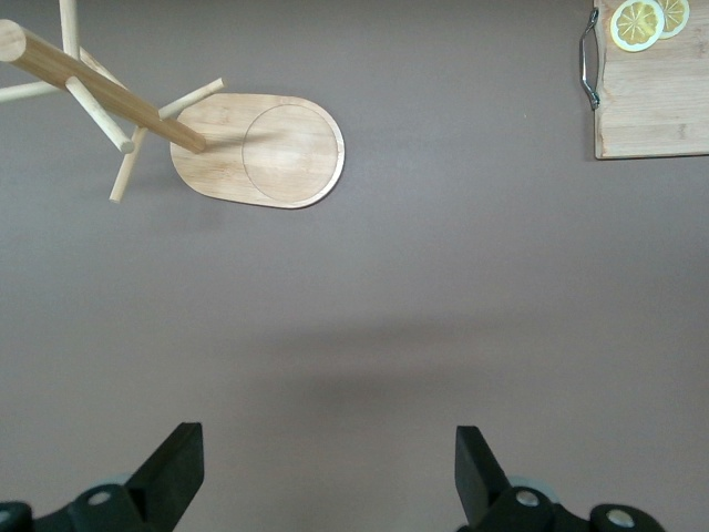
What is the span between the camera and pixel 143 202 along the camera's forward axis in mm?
552

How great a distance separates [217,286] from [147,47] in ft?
1.030

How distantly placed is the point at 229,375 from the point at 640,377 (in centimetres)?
53.8

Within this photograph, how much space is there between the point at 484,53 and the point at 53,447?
76.6cm

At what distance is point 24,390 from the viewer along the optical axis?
574 mm

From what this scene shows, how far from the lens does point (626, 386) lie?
55.6 cm

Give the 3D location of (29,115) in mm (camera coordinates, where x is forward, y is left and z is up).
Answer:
(546, 421, 199)

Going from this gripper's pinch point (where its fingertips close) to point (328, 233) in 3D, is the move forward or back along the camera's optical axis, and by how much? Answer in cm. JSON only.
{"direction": "forward", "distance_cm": 38.5}

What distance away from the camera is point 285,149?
0.533 meters

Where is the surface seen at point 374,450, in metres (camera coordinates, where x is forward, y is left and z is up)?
(0.570, -0.023, -0.239)

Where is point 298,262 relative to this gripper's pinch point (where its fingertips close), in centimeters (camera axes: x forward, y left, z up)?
(38.8, 6.6, 7.3)

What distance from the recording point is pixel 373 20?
0.527 m

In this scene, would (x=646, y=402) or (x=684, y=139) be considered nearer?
(x=684, y=139)

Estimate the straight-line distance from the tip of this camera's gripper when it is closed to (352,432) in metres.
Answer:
0.432

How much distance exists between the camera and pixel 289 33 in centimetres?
53.1

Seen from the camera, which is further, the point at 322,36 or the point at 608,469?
the point at 608,469

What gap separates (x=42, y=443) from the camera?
58.0 centimetres

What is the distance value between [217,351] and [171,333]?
0.218ft

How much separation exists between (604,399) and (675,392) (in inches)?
3.62

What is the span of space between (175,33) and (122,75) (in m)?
0.086

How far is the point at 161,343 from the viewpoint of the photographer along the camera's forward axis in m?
0.565

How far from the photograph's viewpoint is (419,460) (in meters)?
0.569

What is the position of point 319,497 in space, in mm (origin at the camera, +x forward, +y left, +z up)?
(577, 52, -306)

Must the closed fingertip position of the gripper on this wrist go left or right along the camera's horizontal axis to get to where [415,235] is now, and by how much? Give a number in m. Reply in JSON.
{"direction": "right", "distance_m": 0.084}

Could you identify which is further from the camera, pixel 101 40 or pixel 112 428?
pixel 112 428
